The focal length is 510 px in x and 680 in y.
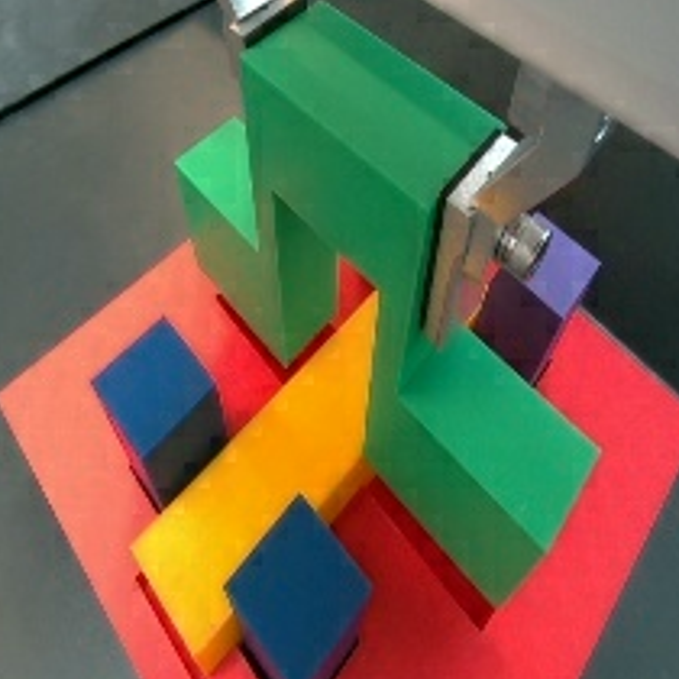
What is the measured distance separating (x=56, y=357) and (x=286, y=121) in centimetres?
16.4

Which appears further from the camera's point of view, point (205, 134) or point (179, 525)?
point (205, 134)

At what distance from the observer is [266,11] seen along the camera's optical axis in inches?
5.28

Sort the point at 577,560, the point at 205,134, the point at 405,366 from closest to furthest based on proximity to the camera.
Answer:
the point at 405,366, the point at 577,560, the point at 205,134

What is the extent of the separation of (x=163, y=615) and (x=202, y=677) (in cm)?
2.5

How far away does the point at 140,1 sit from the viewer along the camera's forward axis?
42.0 centimetres

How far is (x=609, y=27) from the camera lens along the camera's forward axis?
64 mm

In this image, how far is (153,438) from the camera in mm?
157

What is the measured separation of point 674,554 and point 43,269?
0.385 meters

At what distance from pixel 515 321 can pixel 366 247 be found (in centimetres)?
10.4

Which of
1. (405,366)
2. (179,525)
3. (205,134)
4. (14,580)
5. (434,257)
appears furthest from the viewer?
(205,134)

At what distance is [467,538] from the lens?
0.515 ft

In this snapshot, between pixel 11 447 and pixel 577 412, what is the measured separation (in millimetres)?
288

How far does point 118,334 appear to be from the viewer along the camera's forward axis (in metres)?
0.238

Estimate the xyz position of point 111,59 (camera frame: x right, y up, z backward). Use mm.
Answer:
(-190, 175, -413)

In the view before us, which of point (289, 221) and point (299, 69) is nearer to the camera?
point (299, 69)

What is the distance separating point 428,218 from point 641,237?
0.237 metres

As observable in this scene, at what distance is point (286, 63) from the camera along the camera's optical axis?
127 mm

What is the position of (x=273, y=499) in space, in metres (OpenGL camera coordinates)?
(-0.023, -0.042, -0.178)

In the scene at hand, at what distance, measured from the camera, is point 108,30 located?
0.408m

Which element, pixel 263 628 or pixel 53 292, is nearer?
pixel 263 628

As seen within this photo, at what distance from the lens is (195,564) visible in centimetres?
16.7

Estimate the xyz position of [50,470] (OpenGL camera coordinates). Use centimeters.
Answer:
(-12.1, -4.1, -20.7)
